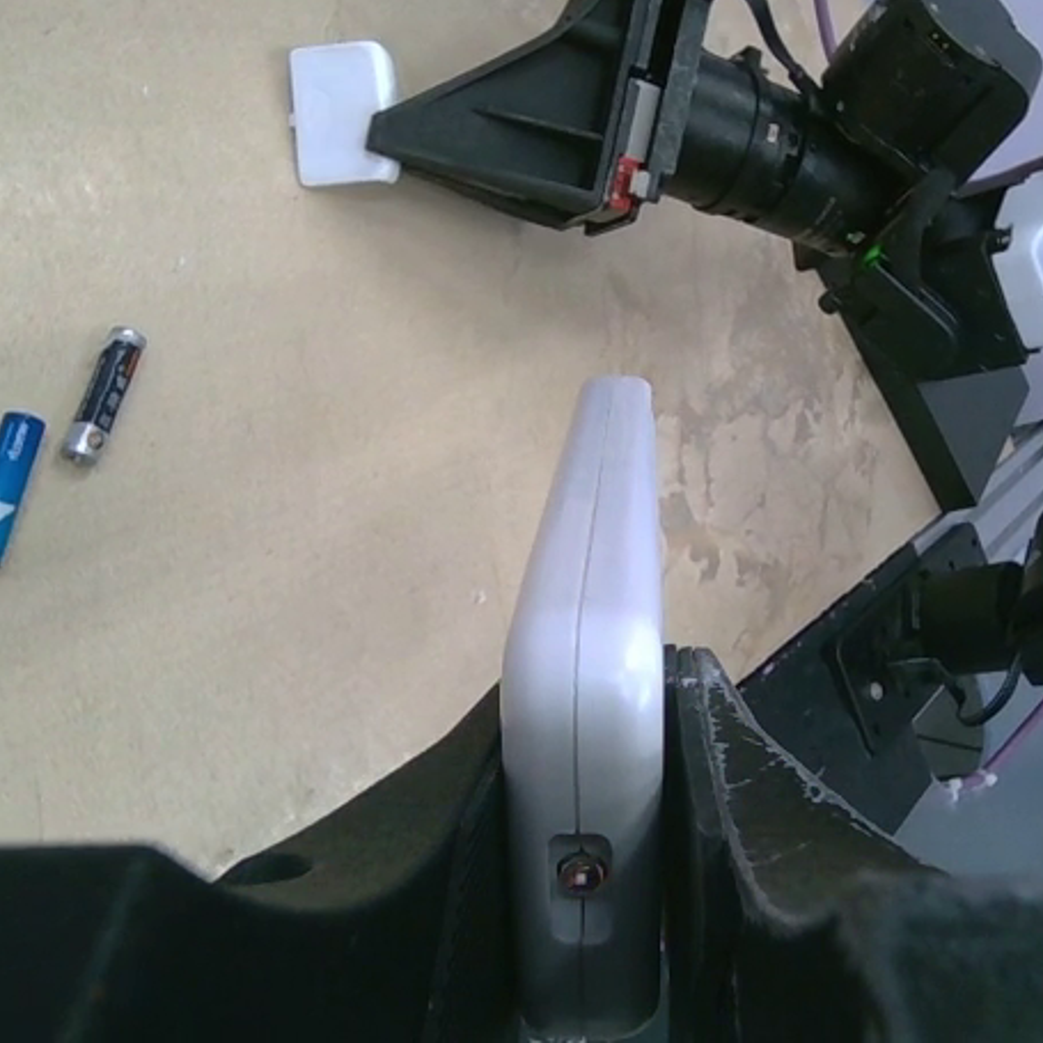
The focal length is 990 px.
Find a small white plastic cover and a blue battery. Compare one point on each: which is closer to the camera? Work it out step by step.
Small white plastic cover: at (342, 79), depth ≈ 35.1 cm
Blue battery: at (17, 441), depth ≈ 26.3 cm
Comparison: 26.3 < 35.1
Closer to the camera: blue battery
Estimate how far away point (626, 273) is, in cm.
47.4
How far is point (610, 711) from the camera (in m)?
0.096
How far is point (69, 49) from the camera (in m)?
0.302
